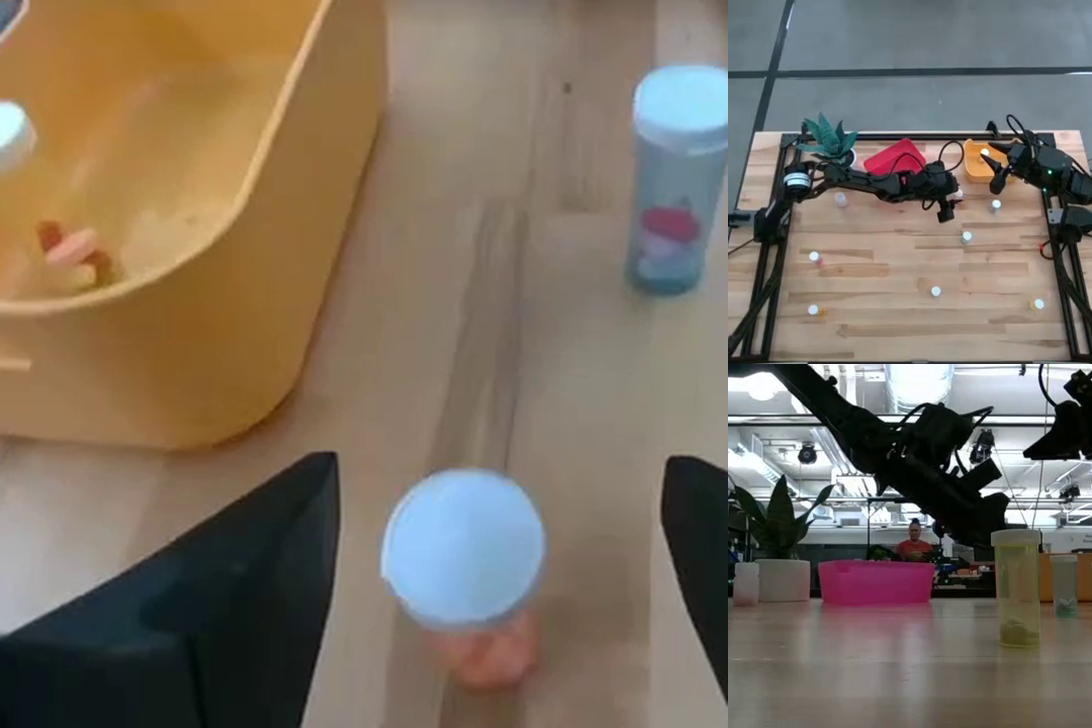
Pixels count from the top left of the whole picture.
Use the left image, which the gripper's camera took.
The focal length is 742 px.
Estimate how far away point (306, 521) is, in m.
0.09
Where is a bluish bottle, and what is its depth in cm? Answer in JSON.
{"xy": [683, 176], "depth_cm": 18.2}
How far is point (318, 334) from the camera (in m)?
0.23
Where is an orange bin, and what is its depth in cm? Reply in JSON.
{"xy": [137, 213], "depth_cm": 26.6}
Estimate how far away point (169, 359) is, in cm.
16.0
